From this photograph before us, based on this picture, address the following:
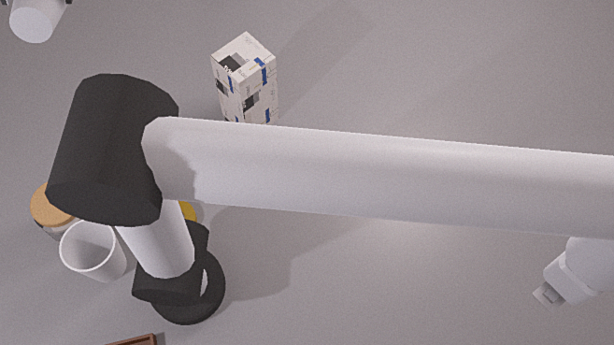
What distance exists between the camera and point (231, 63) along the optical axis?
0.823m

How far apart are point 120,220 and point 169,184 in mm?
66

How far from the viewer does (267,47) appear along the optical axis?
3.506 feet

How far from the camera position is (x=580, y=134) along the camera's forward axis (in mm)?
987

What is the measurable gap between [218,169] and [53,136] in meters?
0.686

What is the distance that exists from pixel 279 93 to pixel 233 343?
1.541ft

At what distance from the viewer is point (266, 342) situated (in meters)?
0.804

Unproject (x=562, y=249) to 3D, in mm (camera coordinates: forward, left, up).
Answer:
(886, -409, -124)

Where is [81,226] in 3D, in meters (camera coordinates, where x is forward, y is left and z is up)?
(0.785, 0.346, -0.083)

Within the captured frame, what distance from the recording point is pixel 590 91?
1030 millimetres

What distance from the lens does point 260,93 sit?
873 millimetres

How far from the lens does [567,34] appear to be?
43.04 inches

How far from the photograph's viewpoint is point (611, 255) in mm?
530

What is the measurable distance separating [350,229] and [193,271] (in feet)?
0.991
